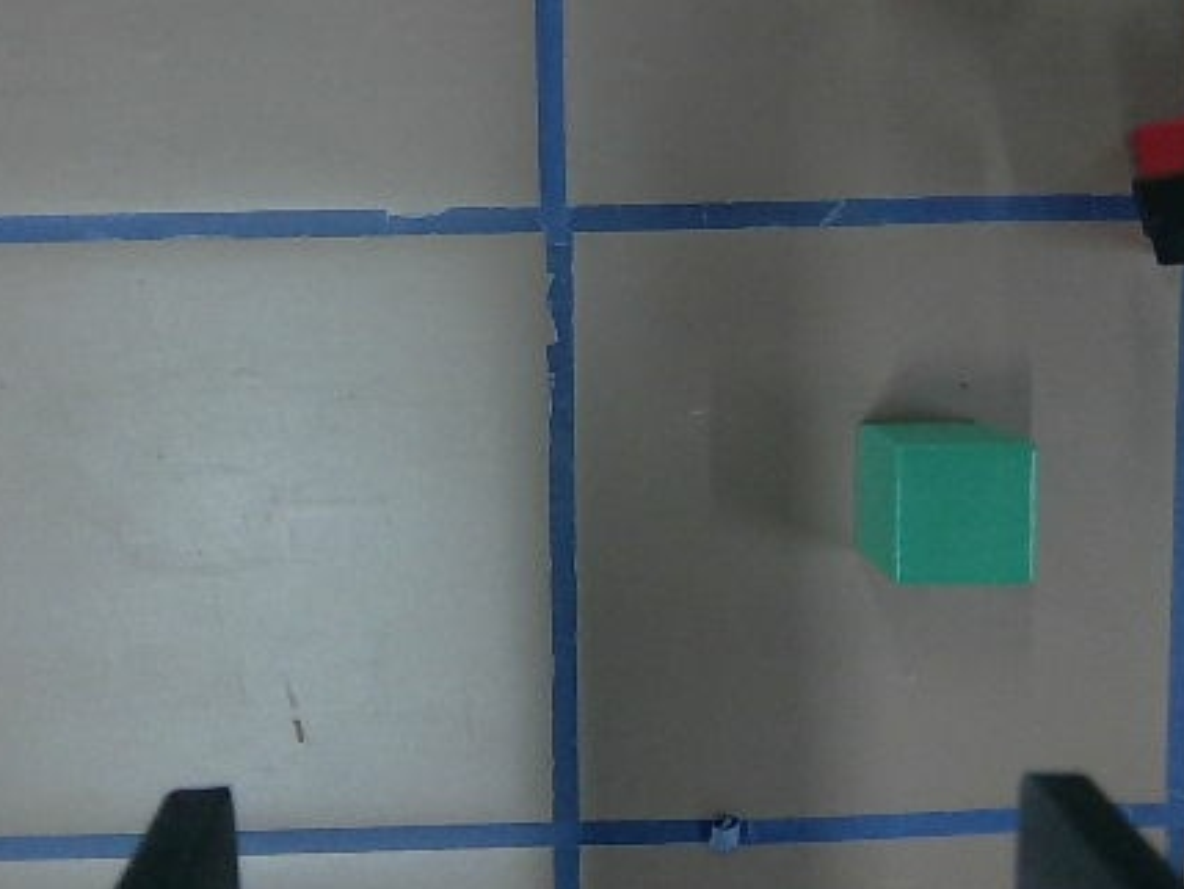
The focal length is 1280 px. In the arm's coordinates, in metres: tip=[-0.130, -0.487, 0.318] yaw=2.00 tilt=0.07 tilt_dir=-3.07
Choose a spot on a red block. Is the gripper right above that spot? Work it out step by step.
Red block: at (1168, 144)
Where the gripper would land: (538, 459)
Error right in the picture ≈ 0.225 m
Error up in the picture ≈ 0.110 m
Picture right, in the arm's axes = (cos(yaw), sin(yaw)) = (cos(2.00), sin(2.00)) = (-0.416, 0.909)
Picture up, in the arm's axes = (-sin(yaw), cos(yaw)) = (-0.909, -0.416)
Move = error right * picture right + error up * picture up = 0.225 * (-0.416, 0.909) + 0.110 * (-0.909, -0.416) = (-0.194, 0.159) m
Target = tip + move = (-0.130, -0.487) + (-0.194, 0.159) = (-0.324, -0.328) m
Distance to move = sqrt((-0.194)^2 + 0.159^2) = 0.251 m
Lined up (within 0.02 m)? 0.251 >= 0.02, so no
